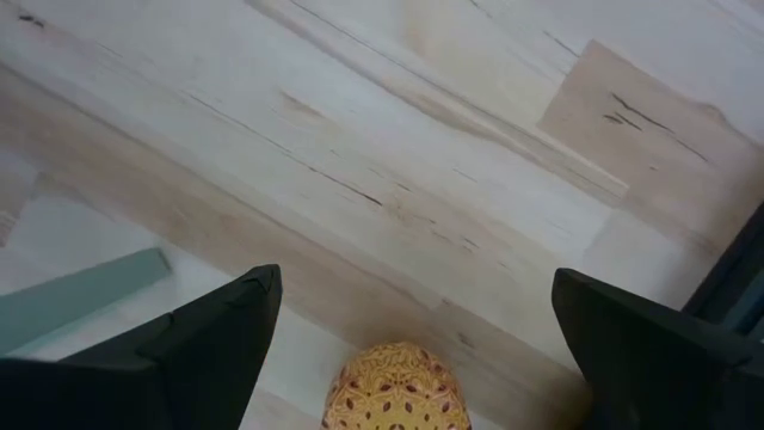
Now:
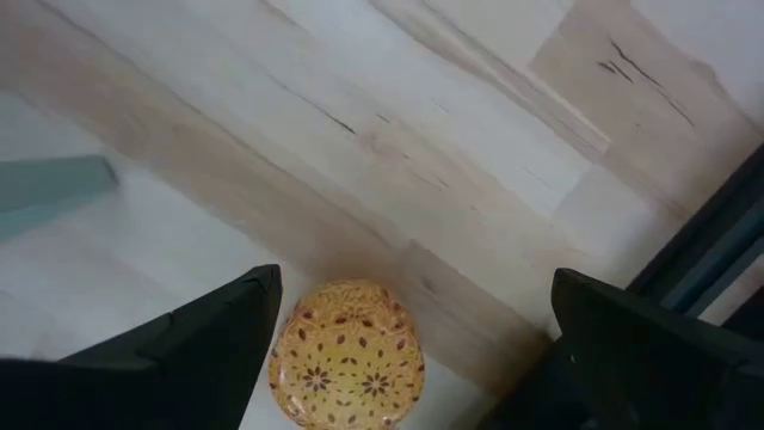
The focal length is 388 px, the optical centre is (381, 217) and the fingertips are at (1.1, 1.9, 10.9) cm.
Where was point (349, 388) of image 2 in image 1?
out of view
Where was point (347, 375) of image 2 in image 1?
out of view
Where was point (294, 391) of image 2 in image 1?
out of view
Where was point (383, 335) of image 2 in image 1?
[428, 398]
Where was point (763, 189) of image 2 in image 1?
out of view
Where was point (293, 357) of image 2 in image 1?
[342, 427]
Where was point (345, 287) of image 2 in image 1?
[387, 352]
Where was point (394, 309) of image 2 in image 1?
[435, 371]
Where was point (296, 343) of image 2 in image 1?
[345, 413]
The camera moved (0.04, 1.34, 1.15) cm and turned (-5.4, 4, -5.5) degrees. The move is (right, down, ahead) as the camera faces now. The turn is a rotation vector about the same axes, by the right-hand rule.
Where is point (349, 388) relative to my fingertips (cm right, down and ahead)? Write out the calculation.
Match in image 1: out of view, so can't triangulate
Depth ≈ 15.2 cm
Right of the camera = (x - centre x) * depth / focal length = (349 - 381) * 15.2 / 388 = -1.3 cm
Down from the camera = (y - centre y) * depth / focal length = (388 - 217) * 15.2 / 388 = 6.7 cm
Offset = (right, down, depth) - fingertips = (-1.3, 6.7, 15.2) - (1.1, 1.9, 10.9) = (-2.4, 4.8, 4.3) cm
Would the fingertips close on that exact spot? no
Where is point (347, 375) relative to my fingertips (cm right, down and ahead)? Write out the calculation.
Match in image 1: out of view, so can't triangulate
Depth ≈ 15.1 cm
Right of the camera = (x - centre x) * depth / focal length = (347 - 381) * 15.1 / 388 = -1.3 cm
Down from the camera = (y - centre y) * depth / focal length = (375 - 217) * 15.1 / 388 = 6.1 cm
Offset = (right, down, depth) - fingertips = (-1.3, 6.1, 15.1) - (1.1, 1.9, 10.9) = (-2.4, 4.2, 4.2) cm
Would the fingertips close on that exact spot? no
